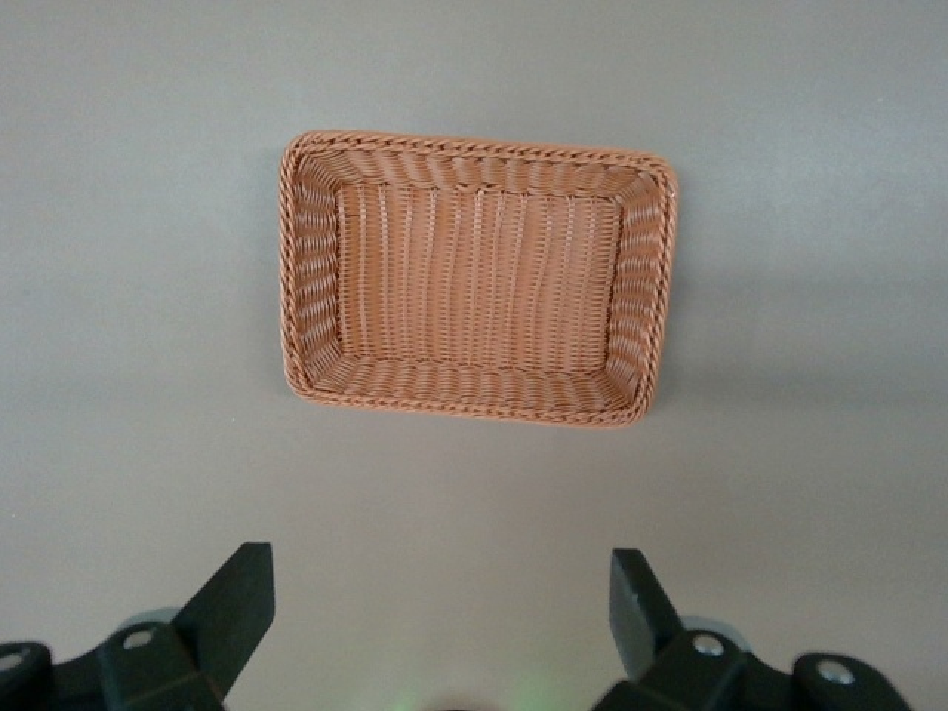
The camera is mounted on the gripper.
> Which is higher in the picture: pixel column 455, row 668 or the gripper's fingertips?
the gripper's fingertips
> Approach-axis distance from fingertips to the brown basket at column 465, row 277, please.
approximately 41.5 cm
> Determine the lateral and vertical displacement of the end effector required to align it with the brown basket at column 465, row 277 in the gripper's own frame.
0.3 cm to the left / 10.9 cm up
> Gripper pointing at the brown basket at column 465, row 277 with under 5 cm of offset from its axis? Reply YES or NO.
NO
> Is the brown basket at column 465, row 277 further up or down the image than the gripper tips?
up
